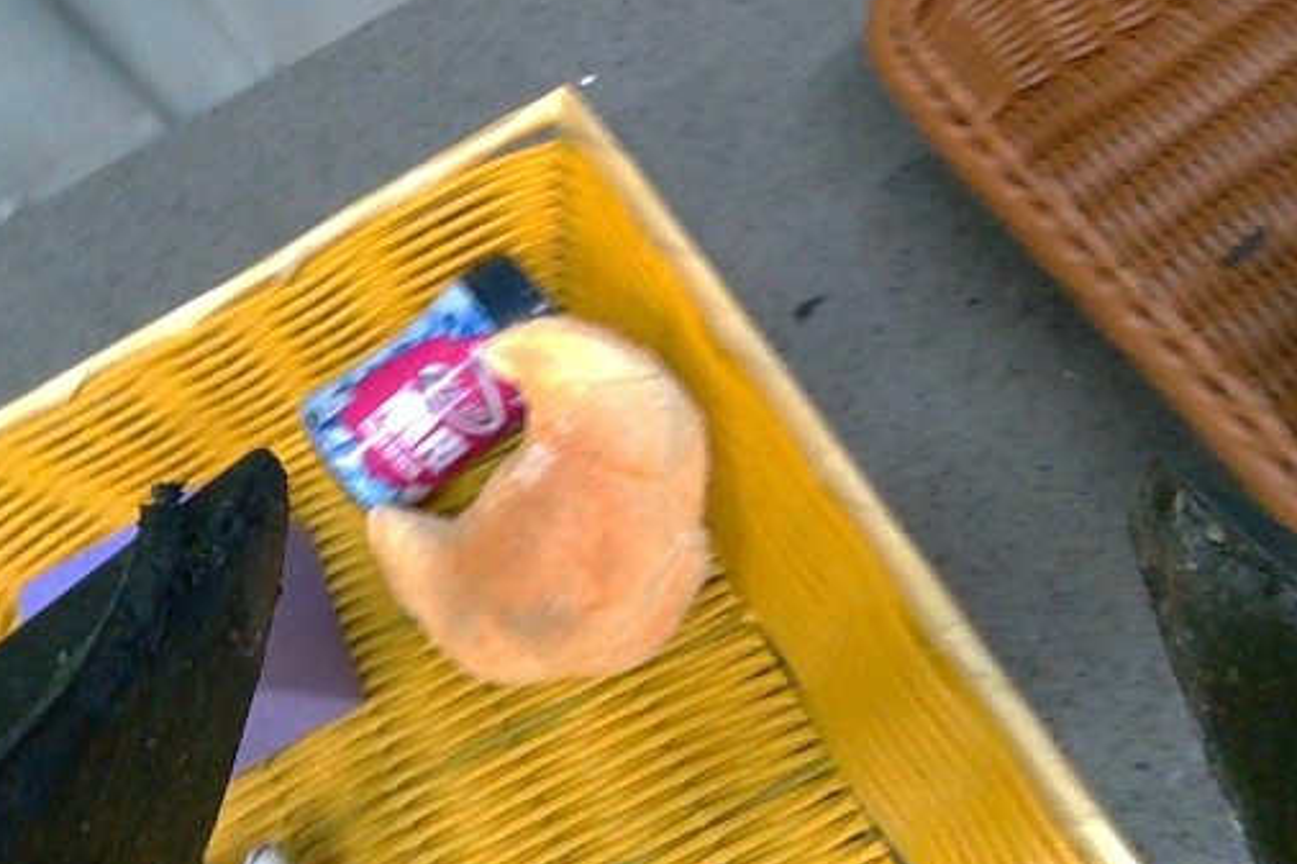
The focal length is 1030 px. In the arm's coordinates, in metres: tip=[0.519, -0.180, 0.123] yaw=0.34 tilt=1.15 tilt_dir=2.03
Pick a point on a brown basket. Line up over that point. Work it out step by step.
Brown basket: at (1157, 49)
Where the gripper would land: (824, 808)
Offset right in the picture: about 0.134 m
Offset up in the picture: about 0.214 m
Picture right, in the arm's axes = (cos(yaw), sin(yaw)) = (cos(0.34), sin(0.34)) = (0.943, 0.333)
Picture up, in the arm's axes = (-sin(yaw), cos(yaw)) = (-0.333, 0.943)
Move = offset right * picture right + offset up * picture up = 0.134 * (0.943, 0.333) + 0.214 * (-0.333, 0.943) = (0.055, 0.246) m
Goal = tip + move = (0.519, -0.180) + (0.055, 0.246) = (0.574, 0.066) m
Length of the move = sqrt(0.055^2 + 0.246^2) = 0.252 m
Lined up before moving (within 0.02 m)? 0.252 >= 0.02, so no
